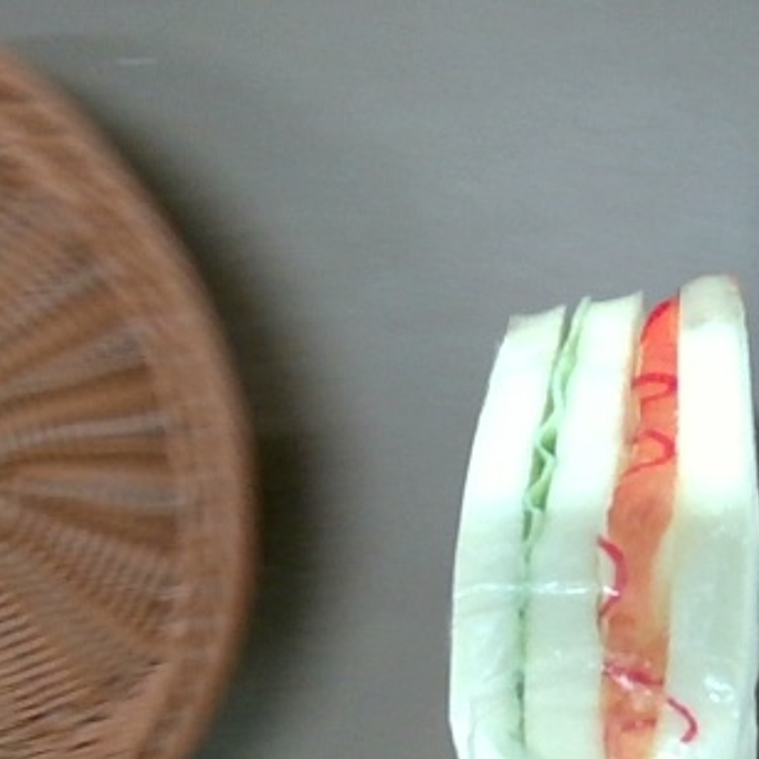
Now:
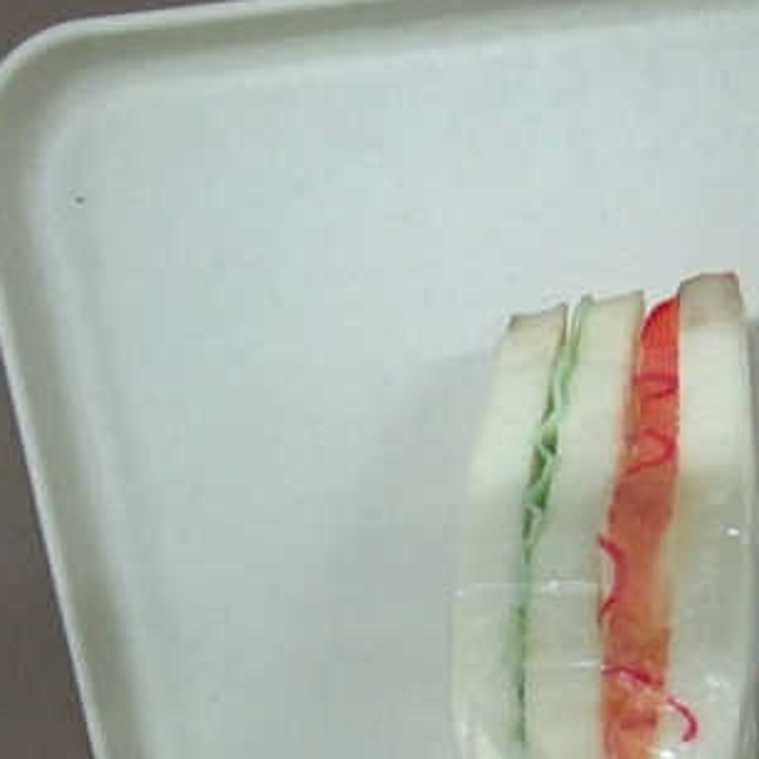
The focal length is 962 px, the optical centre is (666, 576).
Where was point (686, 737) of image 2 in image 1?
moved
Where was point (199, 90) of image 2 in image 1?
out of view
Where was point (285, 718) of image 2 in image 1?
out of view
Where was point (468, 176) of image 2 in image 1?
out of view
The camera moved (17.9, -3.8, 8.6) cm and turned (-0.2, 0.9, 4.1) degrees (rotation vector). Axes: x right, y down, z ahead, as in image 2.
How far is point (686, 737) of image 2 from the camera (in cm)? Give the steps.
Same point in image 1: it moved, so can't triangulate
Depth ≈ 13.5 cm
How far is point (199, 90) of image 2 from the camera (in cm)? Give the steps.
Same point in image 1: out of view, so can't triangulate
Depth ≈ 20.9 cm
